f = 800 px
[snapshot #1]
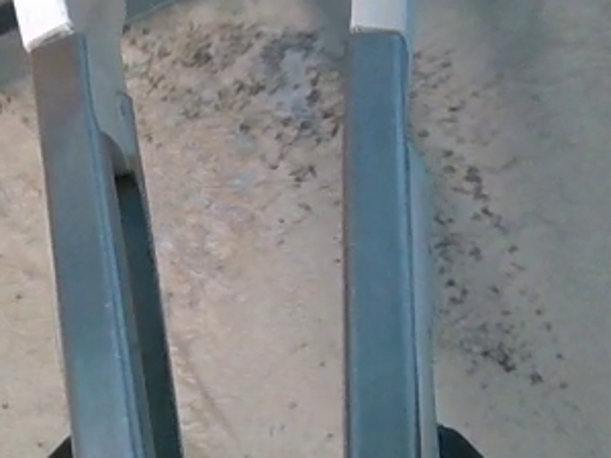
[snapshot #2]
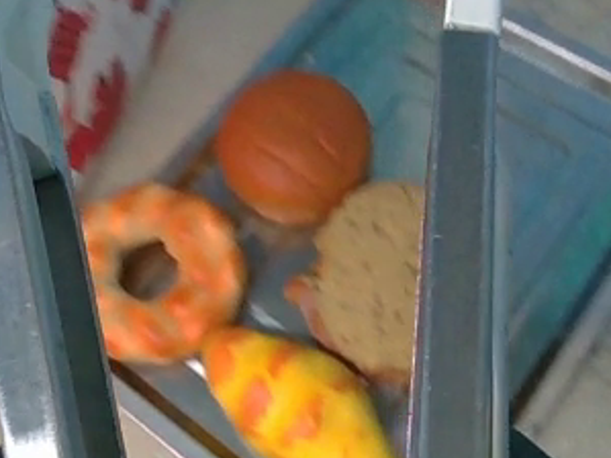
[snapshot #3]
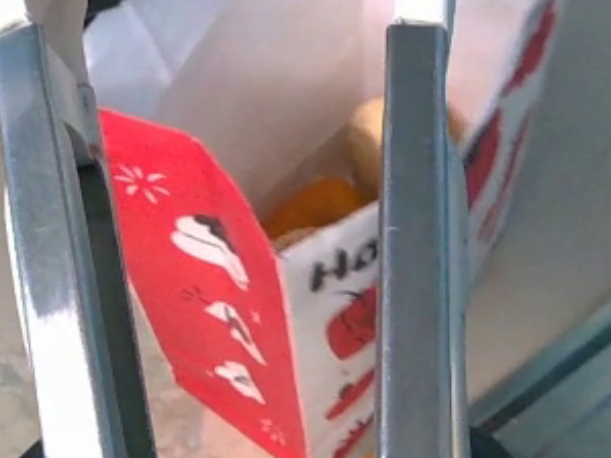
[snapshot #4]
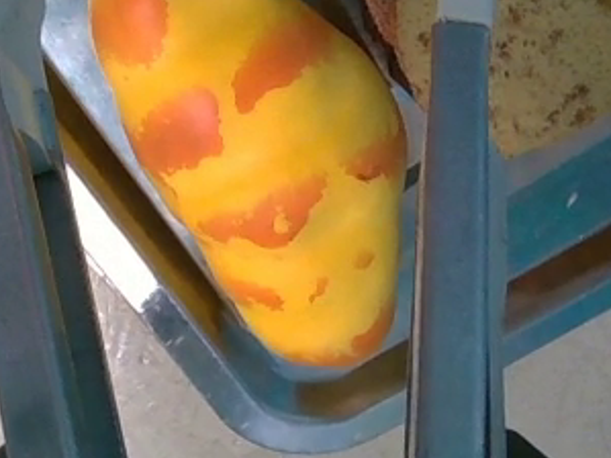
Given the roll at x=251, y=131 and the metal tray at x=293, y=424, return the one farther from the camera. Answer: The metal tray.
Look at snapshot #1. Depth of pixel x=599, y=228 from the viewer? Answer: 12.4 inches or so.
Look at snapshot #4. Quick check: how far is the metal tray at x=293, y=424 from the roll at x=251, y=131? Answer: Around 4.2 inches, point to point.
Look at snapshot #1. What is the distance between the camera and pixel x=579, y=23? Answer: It's 11.9 inches away.
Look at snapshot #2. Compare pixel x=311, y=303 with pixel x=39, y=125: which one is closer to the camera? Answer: Pixel x=39, y=125 is closer to the camera.
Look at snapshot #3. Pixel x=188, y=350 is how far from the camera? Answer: The camera is 17.1 inches from pixel x=188, y=350.
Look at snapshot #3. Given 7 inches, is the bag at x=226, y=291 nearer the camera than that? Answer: nope
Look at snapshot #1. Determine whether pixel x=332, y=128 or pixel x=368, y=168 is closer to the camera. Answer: Going with pixel x=368, y=168.
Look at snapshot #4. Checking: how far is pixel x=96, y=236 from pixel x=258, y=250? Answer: Close to 2.0 inches.
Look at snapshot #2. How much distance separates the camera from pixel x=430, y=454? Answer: Roughly 3.1 inches from the viewpoint.
